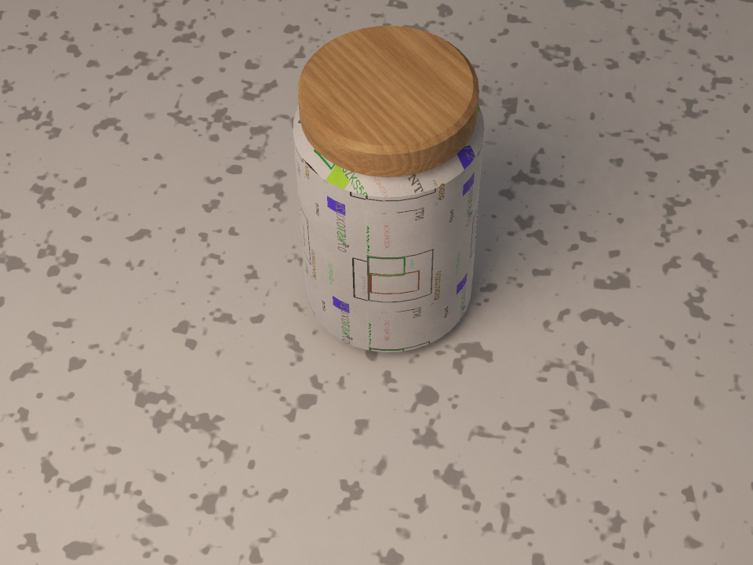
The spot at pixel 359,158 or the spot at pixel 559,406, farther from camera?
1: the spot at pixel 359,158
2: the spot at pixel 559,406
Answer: 2
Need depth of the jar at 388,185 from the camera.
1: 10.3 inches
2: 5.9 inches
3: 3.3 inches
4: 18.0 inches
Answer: 4
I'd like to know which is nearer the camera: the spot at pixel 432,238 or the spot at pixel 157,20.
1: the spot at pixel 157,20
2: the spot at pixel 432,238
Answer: 2
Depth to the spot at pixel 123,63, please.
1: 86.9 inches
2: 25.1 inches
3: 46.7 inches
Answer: 2
